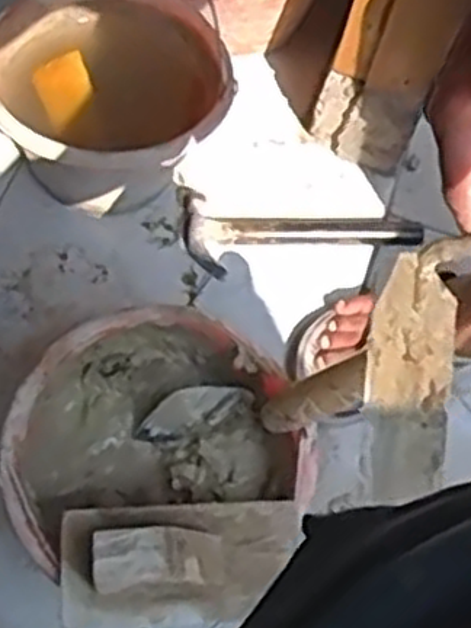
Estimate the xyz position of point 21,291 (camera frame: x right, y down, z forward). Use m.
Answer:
(-0.224, -0.023, 0.963)

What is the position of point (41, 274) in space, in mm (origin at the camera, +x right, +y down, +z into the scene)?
(-205, -42, 974)

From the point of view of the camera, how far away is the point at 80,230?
1.002 m

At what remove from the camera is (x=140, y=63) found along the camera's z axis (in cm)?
98.0

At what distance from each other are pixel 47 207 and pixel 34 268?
0.258 ft

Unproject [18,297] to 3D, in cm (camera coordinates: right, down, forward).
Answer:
(-22.7, -1.7, 96.0)

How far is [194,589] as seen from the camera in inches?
27.48

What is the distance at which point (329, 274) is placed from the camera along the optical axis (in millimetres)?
1005

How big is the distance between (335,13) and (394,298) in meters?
0.697

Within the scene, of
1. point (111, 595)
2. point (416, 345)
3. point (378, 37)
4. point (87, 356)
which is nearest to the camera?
point (416, 345)

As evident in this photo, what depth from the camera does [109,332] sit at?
0.799 m

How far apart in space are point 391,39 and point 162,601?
542mm

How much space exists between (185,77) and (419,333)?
0.569m

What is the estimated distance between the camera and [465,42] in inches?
17.68

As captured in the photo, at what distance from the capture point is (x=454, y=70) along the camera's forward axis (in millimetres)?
453

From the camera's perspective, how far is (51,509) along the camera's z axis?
2.550 feet

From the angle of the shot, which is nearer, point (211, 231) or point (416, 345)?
point (416, 345)

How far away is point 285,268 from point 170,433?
0.857 ft

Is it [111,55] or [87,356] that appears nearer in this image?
[87,356]

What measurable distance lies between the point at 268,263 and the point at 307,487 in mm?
317

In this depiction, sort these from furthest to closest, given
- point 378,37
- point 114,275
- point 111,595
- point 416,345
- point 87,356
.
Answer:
point 114,275
point 378,37
point 87,356
point 111,595
point 416,345

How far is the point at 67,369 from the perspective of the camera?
2.608 ft

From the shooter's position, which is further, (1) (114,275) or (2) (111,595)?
(1) (114,275)
